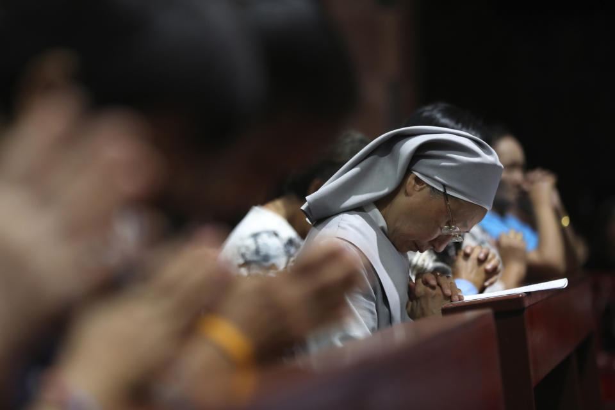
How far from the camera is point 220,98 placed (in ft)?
6.83

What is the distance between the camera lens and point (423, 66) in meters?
16.6

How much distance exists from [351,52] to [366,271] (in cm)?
190

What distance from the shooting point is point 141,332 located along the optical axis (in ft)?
5.98

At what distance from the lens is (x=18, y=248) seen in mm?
1643

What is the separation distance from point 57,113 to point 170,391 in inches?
15.1

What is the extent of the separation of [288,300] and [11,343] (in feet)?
1.96

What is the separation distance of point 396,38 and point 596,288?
17.7 feet

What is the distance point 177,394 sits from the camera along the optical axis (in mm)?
1771

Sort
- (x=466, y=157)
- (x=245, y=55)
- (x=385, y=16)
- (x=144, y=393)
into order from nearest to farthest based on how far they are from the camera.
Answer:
(x=144, y=393)
(x=245, y=55)
(x=466, y=157)
(x=385, y=16)

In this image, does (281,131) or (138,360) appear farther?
(281,131)

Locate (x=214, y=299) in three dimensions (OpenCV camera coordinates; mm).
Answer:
(-136, 138, 2117)

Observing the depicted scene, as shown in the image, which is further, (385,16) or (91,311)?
(385,16)

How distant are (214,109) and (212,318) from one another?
301 millimetres

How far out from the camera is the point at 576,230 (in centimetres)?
1514

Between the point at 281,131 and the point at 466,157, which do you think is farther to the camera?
the point at 466,157

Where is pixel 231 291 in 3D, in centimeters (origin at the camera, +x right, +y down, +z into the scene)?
(-11, 13, 212)

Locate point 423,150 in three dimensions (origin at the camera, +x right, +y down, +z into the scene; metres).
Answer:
(0.39, -0.19, 4.93)

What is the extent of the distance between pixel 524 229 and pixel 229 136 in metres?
6.76

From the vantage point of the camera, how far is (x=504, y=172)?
8.28 meters

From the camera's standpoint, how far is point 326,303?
2256 mm

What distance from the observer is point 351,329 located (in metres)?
4.16

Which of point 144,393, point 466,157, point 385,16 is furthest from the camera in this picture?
point 385,16
